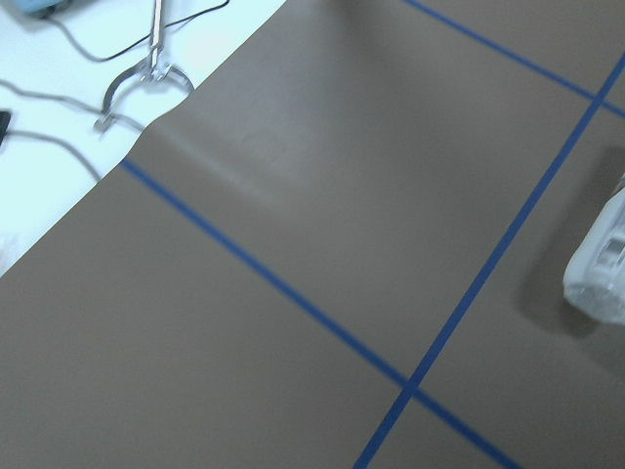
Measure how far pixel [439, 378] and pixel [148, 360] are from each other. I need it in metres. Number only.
0.273

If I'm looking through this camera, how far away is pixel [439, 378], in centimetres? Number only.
41.6

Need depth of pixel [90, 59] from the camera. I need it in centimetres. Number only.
67.8

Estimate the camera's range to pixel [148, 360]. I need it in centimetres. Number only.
43.0

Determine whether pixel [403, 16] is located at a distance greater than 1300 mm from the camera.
No.

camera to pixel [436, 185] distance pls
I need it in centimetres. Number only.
49.4

